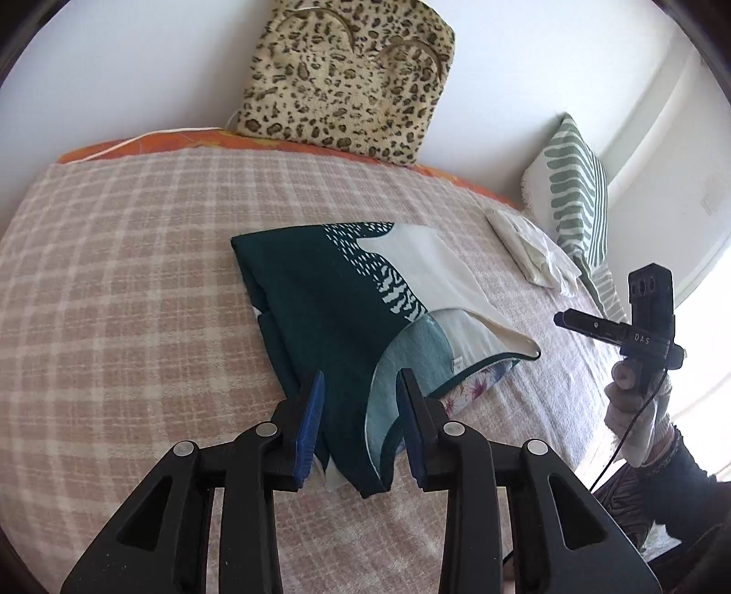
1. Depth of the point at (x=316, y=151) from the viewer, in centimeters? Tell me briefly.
Around 42.2 cm.
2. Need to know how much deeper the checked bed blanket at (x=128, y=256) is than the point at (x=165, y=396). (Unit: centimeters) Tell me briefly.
Approximately 4.1 cm.
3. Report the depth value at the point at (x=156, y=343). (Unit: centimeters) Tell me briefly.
Maybe 15.7 cm.
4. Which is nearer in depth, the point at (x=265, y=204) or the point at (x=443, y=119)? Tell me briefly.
The point at (x=265, y=204), I think.
